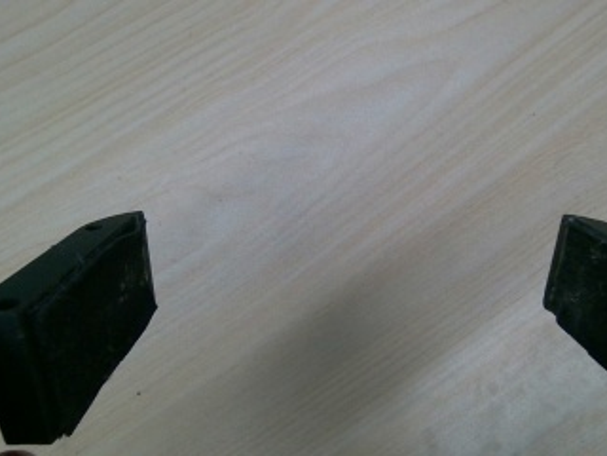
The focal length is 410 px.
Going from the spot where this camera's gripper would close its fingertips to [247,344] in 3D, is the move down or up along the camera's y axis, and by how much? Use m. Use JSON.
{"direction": "down", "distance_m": 0.037}

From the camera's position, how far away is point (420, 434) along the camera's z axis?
0.462 ft

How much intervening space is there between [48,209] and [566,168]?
0.21m

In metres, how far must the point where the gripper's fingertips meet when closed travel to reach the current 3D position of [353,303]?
0.05

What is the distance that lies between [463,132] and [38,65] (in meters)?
0.19

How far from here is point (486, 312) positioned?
0.487 ft

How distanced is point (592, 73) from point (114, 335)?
0.20 m

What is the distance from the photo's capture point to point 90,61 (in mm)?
190

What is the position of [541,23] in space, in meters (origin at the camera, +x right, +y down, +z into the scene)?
(0.105, -0.090, 0.175)

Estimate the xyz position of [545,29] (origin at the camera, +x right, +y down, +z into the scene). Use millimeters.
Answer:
(106, -87, 175)

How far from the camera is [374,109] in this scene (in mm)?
172

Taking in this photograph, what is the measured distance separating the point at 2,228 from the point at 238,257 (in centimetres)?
10.0

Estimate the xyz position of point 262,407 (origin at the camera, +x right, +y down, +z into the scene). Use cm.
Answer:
(-1.4, 6.4, 14.8)

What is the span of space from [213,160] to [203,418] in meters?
0.10

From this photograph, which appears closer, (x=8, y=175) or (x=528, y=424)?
(x=528, y=424)

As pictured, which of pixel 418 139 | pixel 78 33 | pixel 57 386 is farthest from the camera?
pixel 78 33

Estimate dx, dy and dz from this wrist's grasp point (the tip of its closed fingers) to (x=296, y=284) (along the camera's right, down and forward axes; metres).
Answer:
(-0.017, 0.015, 0.045)

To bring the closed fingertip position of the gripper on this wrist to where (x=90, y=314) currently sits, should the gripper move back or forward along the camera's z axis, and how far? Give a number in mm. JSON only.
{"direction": "back", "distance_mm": 38}

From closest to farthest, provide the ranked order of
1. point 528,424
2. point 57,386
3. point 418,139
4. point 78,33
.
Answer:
point 57,386 < point 528,424 < point 418,139 < point 78,33

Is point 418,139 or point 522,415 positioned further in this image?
point 418,139

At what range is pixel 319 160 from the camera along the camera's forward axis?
0.554 feet

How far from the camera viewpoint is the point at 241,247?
16.3cm

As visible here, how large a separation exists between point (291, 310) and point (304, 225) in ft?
0.11

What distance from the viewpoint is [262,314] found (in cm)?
15.6

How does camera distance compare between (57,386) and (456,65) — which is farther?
(456,65)

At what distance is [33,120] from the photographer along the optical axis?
185 millimetres

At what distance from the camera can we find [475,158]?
0.16 m
